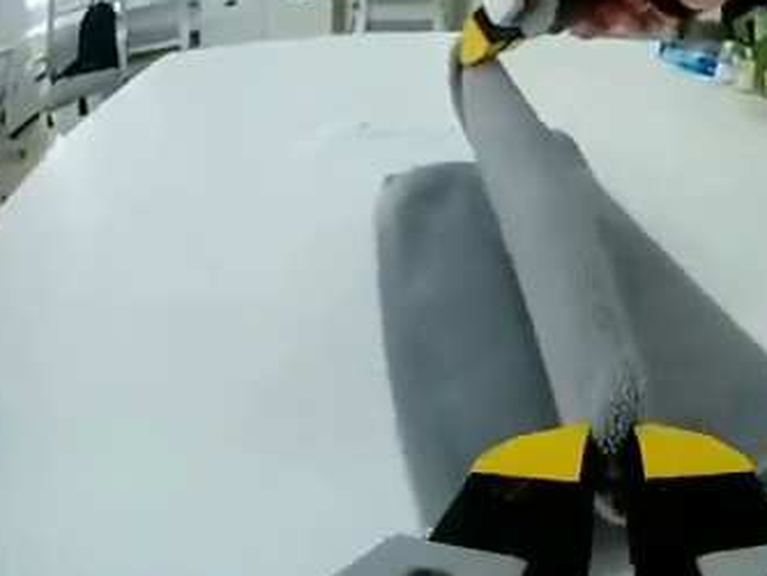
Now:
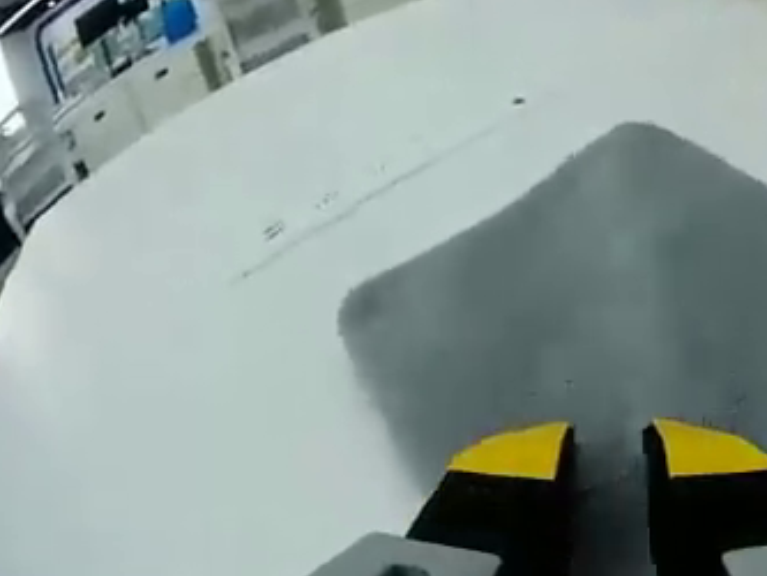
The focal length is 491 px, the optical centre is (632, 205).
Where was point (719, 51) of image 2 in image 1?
[681, 136]
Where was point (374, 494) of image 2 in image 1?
[360, 222]
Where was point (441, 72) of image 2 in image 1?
hidden
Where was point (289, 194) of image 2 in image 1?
[381, 113]
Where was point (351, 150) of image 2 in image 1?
[428, 107]
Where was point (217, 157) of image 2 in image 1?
[340, 76]
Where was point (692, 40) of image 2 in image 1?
[671, 125]
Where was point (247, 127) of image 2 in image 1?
[366, 68]
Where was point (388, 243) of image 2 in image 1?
[425, 151]
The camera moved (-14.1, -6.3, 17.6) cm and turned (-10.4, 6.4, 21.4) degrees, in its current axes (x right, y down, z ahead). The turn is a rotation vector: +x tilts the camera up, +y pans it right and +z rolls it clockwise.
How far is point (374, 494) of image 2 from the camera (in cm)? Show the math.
Match in image 1: (360, 222)
Lens distortion: too large to triangulate
Depth by eye ≈ 13.0 cm
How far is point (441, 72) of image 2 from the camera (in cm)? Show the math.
Match in image 1: hidden, so can't triangulate
Depth by eye ≈ 44.6 cm
